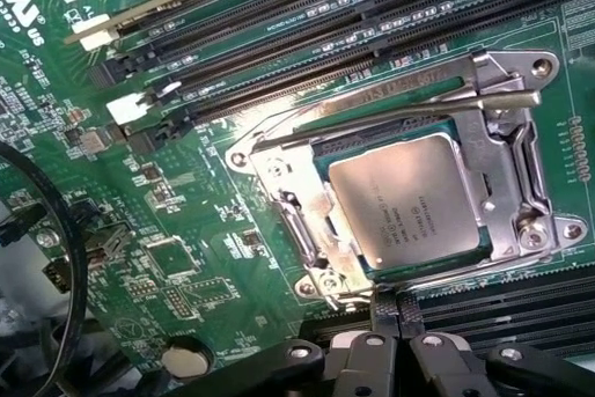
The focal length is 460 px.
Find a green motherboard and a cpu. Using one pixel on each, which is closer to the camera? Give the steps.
Green motherboard: pixel (219, 269), depth ≈ 17.2 cm
Cpu: pixel (411, 199), depth ≈ 13.9 cm
Comparison: 13.9 < 17.2
Closer to the camera: cpu
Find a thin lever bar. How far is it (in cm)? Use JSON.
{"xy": [450, 105], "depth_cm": 12.7}
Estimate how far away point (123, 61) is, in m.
0.121
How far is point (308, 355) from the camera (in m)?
0.100
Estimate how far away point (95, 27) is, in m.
0.102
